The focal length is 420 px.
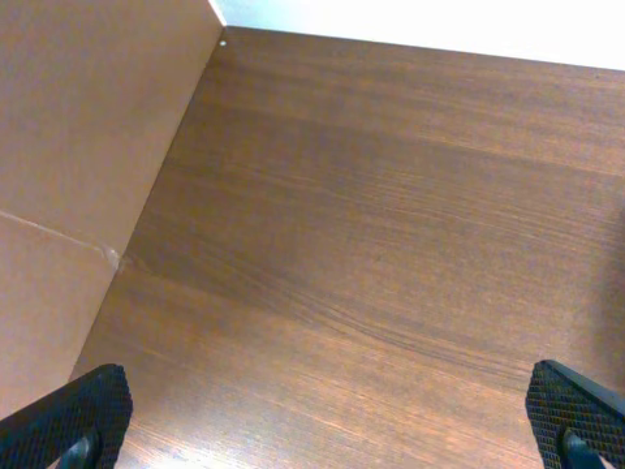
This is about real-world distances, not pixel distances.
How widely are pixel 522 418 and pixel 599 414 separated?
0.432m

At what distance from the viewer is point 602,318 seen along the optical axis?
44.1cm

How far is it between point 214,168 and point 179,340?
9.72 inches

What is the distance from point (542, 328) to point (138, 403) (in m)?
0.495

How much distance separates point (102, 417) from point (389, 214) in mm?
478

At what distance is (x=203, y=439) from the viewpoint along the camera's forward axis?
508mm

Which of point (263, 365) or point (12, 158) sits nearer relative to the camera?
point (12, 158)

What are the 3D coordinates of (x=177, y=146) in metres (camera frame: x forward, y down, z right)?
(0.659, -0.135, -0.206)

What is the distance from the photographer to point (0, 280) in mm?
461

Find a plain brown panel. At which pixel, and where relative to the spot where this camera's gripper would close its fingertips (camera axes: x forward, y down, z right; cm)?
(33, 156), offset (36.6, -11.6, -30.0)

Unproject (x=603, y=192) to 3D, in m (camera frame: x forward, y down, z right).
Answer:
(0.480, -0.050, 0.344)

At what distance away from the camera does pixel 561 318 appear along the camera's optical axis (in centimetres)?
45.1

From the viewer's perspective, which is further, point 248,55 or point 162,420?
point 248,55

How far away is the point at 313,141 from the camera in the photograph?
1.974 feet

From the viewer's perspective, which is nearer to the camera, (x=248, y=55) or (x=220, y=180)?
(x=220, y=180)

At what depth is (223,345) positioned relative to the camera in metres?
0.539

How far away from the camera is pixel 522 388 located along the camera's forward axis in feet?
1.442

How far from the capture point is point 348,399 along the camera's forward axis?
1.579 ft
